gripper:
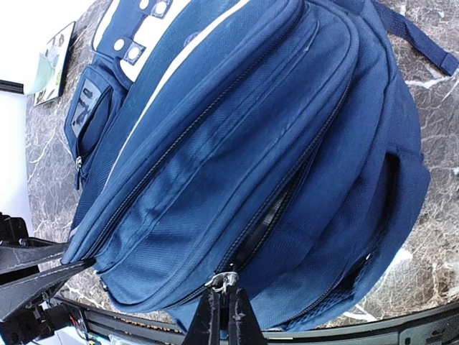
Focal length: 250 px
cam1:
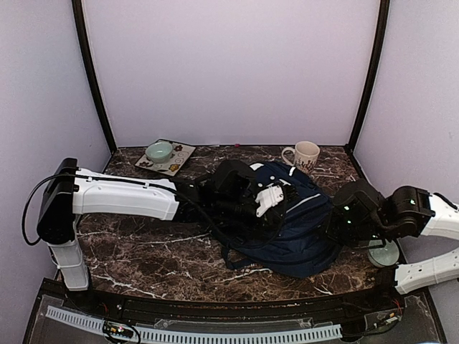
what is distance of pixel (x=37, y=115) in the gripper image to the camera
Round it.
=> 58 centimetres
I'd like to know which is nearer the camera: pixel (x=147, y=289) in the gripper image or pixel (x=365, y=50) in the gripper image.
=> pixel (x=147, y=289) in the gripper image
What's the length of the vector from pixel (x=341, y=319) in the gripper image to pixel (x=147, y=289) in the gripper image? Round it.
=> 21 centimetres
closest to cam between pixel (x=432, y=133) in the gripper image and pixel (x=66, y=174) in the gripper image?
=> pixel (x=432, y=133) in the gripper image
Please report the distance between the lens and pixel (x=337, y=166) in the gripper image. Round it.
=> 13 centimetres
